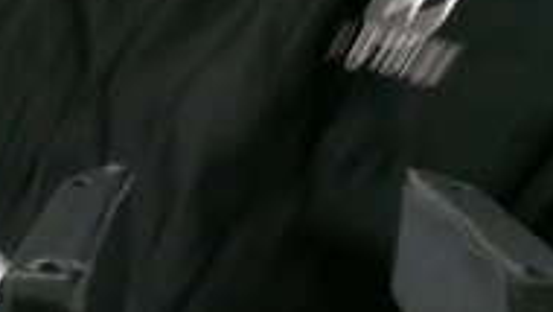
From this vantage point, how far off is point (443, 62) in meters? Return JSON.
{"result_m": 0.175}
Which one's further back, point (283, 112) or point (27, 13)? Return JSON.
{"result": "point (27, 13)"}
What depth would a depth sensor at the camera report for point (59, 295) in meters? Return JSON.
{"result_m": 0.066}
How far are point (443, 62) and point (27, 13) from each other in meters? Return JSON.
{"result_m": 0.152}
